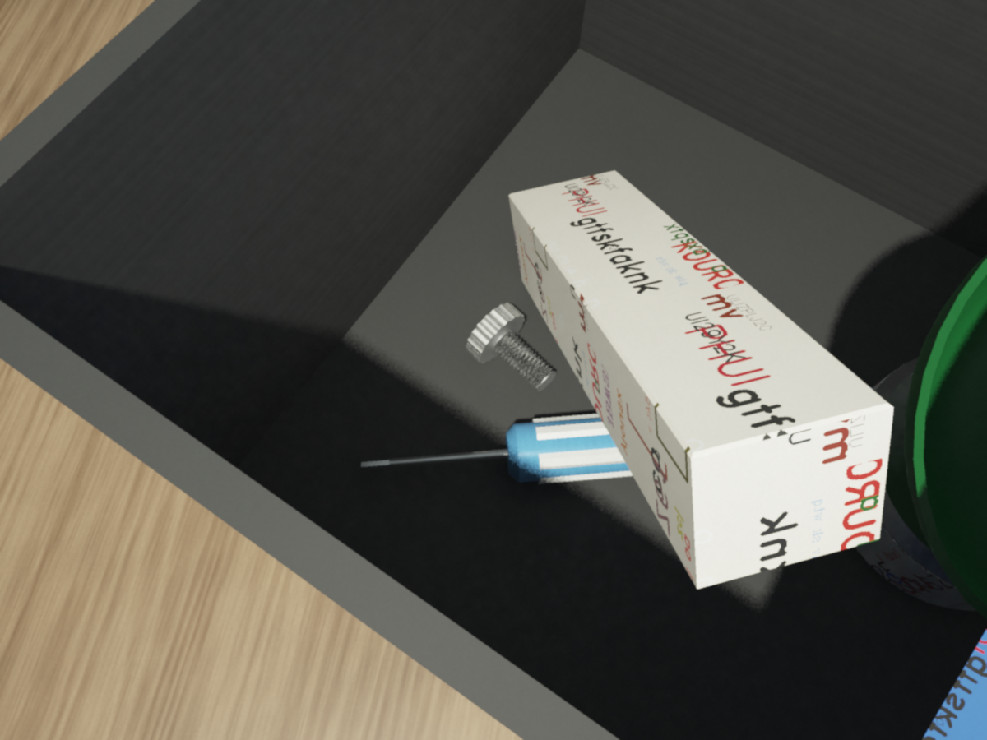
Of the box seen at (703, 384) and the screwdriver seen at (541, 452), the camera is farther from the screwdriver.
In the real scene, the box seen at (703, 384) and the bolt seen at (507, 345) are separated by 128 mm, point to point.
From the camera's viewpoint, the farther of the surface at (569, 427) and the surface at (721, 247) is the surface at (721, 247).
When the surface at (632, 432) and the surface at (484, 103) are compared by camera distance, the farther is the surface at (484, 103).
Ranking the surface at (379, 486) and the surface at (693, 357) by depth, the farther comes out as the surface at (379, 486).
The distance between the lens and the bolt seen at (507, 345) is 300 mm.
